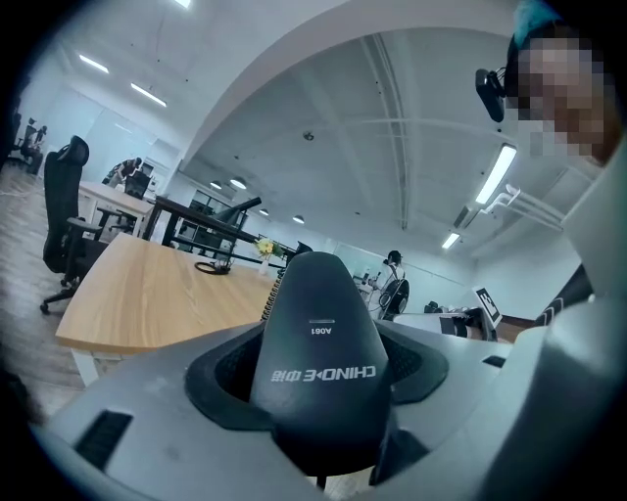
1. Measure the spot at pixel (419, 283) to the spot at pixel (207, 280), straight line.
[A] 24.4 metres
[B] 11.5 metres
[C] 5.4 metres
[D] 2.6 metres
[C] 5.4 metres
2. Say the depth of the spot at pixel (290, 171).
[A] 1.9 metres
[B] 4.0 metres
[B] 4.0 metres
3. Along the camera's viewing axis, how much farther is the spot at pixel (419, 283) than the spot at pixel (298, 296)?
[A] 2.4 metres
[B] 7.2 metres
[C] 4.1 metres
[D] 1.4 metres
[C] 4.1 metres
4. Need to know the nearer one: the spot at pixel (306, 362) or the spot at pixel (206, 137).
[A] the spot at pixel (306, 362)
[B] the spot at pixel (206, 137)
[A] the spot at pixel (306, 362)
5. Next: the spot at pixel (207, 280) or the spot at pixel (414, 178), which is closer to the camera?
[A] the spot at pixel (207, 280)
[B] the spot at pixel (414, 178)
[A] the spot at pixel (207, 280)
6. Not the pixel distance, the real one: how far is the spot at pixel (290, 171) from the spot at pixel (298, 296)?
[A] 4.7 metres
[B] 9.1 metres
[A] 4.7 metres
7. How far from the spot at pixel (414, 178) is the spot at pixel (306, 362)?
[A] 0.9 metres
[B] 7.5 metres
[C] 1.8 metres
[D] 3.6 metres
[D] 3.6 metres
